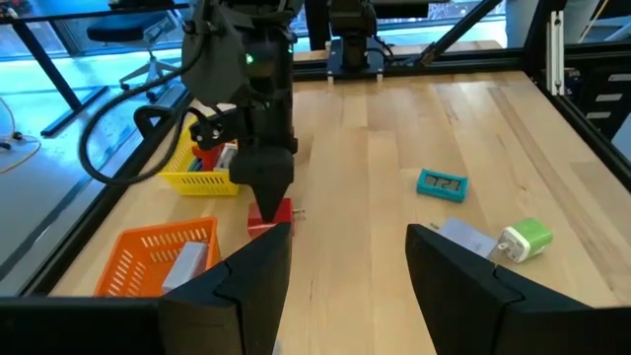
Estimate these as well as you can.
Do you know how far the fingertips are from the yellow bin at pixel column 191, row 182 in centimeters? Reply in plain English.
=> Straight-line range from the fingertips to the yellow bin at pixel column 191, row 182: 38.6 cm.
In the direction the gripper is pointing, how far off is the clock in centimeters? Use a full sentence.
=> Along the gripper's pointing direction, the clock lies ahead of the fingertips by 30.6 cm.
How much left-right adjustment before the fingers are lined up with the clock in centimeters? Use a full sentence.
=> Taken left-right from the claw, the clock is located 15.4 cm to the right.
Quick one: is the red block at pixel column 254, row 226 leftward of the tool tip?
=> yes
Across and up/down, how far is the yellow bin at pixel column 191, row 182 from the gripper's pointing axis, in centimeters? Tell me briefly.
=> Move 18.9 cm to the left and 10.0 cm down.
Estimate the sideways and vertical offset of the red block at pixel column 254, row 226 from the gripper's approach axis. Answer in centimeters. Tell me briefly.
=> You'd move 9.2 cm to the left and 13.7 cm down.
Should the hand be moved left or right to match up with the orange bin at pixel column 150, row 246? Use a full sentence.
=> From the hand's current position, the orange bin at pixel column 150, row 246 is to the left.
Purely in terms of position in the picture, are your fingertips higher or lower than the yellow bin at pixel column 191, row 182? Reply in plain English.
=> In the picture, the fingertips appear lower than the yellow bin at pixel column 191, row 182.
